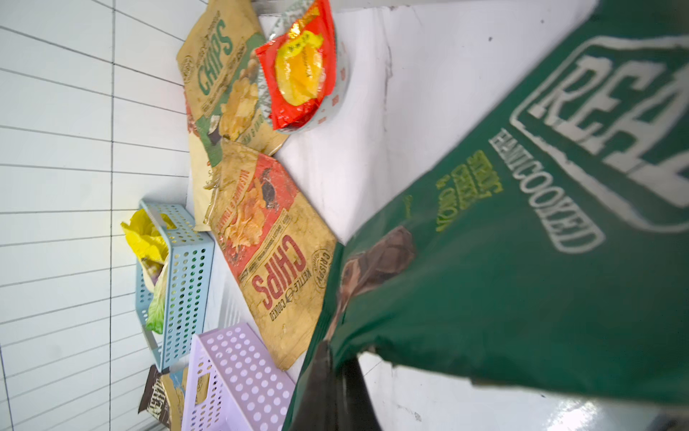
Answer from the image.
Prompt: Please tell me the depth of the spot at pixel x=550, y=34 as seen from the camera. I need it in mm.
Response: The distance between the lens and the spot at pixel x=550, y=34 is 162 millimeters.

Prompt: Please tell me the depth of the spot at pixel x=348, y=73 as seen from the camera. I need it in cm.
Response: Looking through the camera, the spot at pixel x=348, y=73 is about 26.9 centimeters away.

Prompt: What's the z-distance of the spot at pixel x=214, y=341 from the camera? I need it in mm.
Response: Measured from the camera, the spot at pixel x=214, y=341 is 373 millimeters away.

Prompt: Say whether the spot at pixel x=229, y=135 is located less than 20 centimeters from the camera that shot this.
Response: no

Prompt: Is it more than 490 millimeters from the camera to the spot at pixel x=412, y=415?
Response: no

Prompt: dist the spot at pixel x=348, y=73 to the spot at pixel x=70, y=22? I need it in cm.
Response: As the crow flies, the spot at pixel x=348, y=73 to the spot at pixel x=70, y=22 is 43.8 centimeters.

